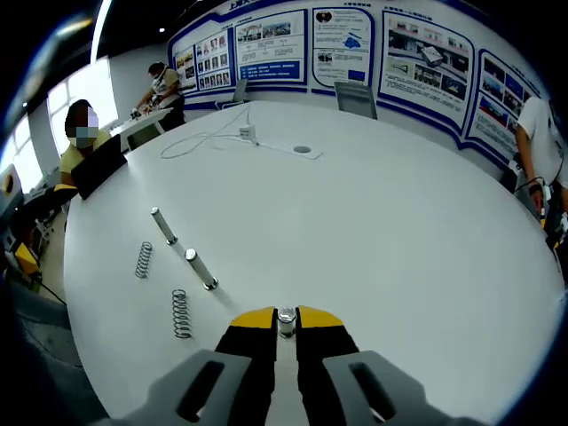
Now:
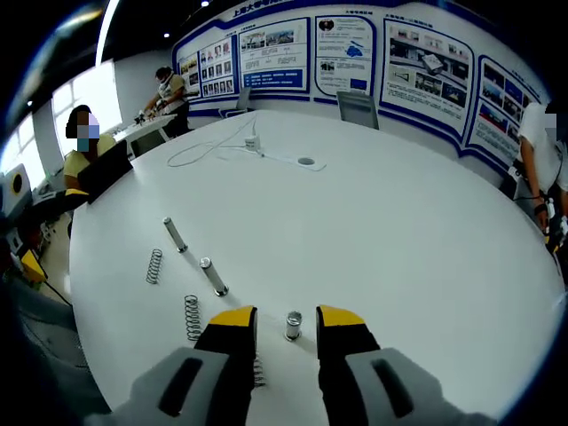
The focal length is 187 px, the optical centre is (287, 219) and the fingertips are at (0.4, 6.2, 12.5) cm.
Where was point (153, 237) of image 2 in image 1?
[143, 230]
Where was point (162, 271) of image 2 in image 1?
[152, 265]
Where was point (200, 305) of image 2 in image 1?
[188, 300]
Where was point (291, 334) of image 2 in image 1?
[285, 330]
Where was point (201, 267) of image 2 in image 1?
[187, 259]
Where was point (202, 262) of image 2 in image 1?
[187, 254]
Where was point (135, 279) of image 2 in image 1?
[125, 274]
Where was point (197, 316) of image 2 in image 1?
[185, 312]
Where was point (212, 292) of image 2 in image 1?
[201, 286]
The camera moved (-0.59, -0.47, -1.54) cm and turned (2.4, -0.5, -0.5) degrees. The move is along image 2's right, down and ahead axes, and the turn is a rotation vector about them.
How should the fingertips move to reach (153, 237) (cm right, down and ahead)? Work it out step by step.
Same point in image 1: (143, 230)
Lens distortion: too large to triangulate
Depth by eye ≈ 25.6 cm
Right of the camera ≈ -22.5 cm
Down from the camera ≈ 3.0 cm
From the fingertips = (right, down, depth) - fingertips = (-22.5, 3.0, 25.6) - (0.4, 6.2, 12.5) = (-22.9, -3.2, 13.1) cm
Between the fingers? no
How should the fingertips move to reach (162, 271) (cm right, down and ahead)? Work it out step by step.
Same point in image 1: (152, 265)
Lens distortion: too large to triangulate
Depth by eye ≈ 20.9 cm
Right of the camera ≈ -17.2 cm
Down from the camera ≈ 7.2 cm
From the fingertips = (right, down, depth) - fingertips = (-17.2, 7.2, 20.9) - (0.4, 6.2, 12.5) = (-17.6, 1.0, 8.4) cm
Between the fingers? no
